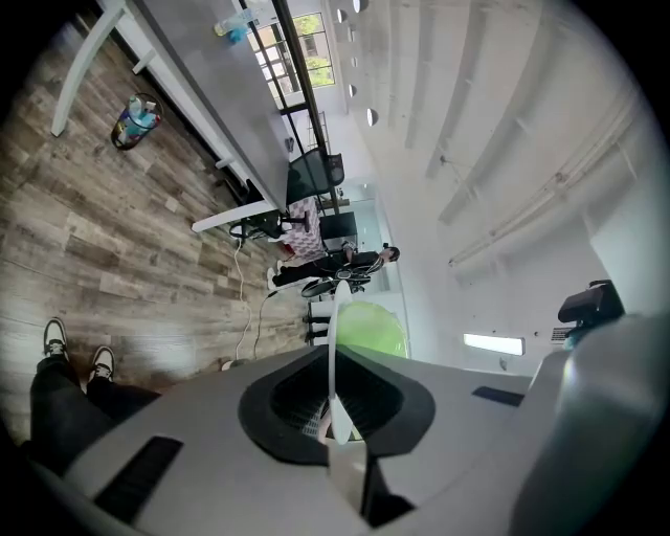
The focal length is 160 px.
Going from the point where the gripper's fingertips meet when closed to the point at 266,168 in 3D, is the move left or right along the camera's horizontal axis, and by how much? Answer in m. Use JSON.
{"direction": "left", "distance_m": 0.320}

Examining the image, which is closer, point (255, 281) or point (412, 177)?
point (255, 281)

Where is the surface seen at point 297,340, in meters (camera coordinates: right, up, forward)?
(-0.540, -1.069, 2.192)

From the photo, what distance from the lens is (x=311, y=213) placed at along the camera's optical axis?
1453 mm

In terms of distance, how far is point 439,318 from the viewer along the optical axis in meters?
3.04

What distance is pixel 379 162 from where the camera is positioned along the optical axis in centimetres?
377.3

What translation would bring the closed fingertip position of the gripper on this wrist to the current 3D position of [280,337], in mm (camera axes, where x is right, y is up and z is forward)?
(-649, -762, 1618)

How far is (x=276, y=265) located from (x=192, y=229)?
1.18m

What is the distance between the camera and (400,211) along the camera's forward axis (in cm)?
368.3

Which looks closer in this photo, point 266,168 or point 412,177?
point 266,168

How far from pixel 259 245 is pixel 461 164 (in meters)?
3.44

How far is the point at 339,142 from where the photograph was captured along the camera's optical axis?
13.206 feet

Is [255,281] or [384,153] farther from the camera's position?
[384,153]

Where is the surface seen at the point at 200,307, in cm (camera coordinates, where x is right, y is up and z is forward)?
(-84.8, -24.5, 81.2)

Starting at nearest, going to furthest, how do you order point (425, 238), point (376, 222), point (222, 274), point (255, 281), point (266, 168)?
1. point (266, 168)
2. point (222, 274)
3. point (255, 281)
4. point (425, 238)
5. point (376, 222)

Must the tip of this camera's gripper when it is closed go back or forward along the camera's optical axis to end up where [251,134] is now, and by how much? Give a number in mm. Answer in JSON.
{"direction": "forward", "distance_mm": 379}

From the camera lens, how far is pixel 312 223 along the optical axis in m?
1.45

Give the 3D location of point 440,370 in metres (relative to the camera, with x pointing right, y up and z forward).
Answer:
(0.052, -0.050, 0.062)

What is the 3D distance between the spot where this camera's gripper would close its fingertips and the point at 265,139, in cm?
91.4

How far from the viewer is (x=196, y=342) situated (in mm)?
716

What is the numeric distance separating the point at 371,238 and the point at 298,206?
3.08 m

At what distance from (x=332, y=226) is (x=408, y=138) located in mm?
3713

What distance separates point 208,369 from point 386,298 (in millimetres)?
3155

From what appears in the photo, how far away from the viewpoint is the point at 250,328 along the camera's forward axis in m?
1.27

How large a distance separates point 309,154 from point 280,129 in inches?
11.51

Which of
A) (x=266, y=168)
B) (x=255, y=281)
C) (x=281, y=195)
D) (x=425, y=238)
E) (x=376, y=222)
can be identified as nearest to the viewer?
(x=266, y=168)

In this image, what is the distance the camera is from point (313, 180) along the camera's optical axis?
1241 mm
